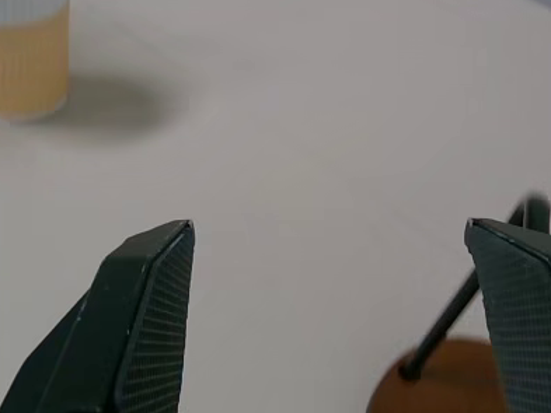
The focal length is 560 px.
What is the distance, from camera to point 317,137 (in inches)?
13.79

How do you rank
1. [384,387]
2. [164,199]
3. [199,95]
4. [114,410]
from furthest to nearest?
[199,95], [164,199], [384,387], [114,410]

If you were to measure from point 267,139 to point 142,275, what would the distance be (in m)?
0.270

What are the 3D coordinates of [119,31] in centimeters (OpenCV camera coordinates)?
(-11.2, -12.6, 39.0)

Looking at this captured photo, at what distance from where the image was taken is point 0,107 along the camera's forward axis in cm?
30.2

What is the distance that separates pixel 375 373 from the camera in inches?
9.64

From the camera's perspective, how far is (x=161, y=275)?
7.9cm

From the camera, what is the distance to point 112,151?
30.9cm

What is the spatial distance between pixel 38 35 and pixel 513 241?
10.47 inches

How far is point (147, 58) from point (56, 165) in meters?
0.116

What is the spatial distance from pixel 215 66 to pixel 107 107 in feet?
0.280

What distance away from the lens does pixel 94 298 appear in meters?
0.072

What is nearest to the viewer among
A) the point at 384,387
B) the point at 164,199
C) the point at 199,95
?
the point at 384,387

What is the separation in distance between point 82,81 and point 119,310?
1.009 feet

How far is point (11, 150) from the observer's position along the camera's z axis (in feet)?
0.977

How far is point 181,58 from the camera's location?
0.381m

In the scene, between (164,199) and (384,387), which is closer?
(384,387)

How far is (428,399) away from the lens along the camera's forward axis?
9.33 inches

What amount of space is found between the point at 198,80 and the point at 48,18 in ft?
0.368

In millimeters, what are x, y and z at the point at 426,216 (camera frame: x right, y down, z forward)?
(87, 5, 320)

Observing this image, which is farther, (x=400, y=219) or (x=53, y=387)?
(x=400, y=219)

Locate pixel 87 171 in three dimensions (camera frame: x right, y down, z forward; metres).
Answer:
(-0.101, -0.019, 0.297)

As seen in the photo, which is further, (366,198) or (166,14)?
(166,14)
